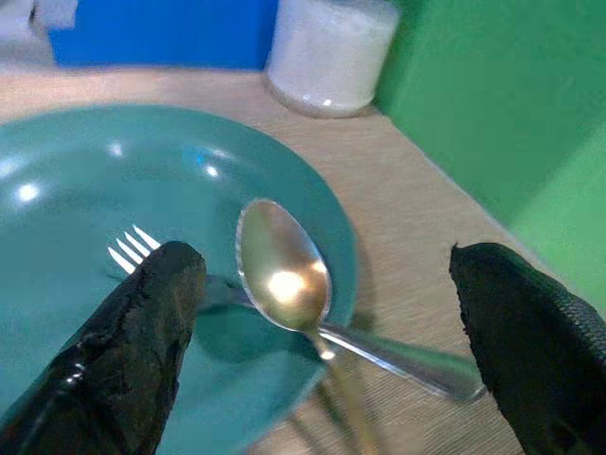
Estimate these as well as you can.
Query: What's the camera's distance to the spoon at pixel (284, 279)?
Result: 168mm.
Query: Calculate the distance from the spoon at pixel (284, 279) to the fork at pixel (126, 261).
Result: Roughly 89mm.
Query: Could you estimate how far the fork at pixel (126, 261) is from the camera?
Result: Around 198mm.
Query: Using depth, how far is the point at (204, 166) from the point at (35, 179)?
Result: It comes to 93mm.
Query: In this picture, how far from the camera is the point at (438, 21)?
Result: Approximately 313mm.
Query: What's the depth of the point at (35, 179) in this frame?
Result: 216mm or so.
